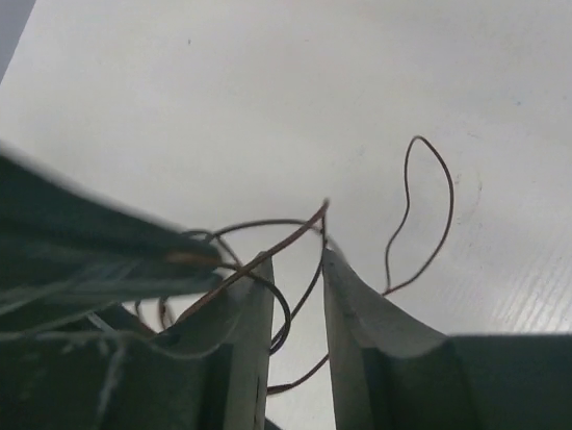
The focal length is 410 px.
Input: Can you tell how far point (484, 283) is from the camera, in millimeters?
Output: About 271 mm.
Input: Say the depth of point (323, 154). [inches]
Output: About 13.2 in.
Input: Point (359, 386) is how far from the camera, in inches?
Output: About 2.6 in.
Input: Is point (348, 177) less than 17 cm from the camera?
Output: No.
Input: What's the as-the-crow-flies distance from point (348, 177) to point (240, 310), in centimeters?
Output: About 24.6 cm.
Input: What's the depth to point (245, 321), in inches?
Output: About 3.4 in.
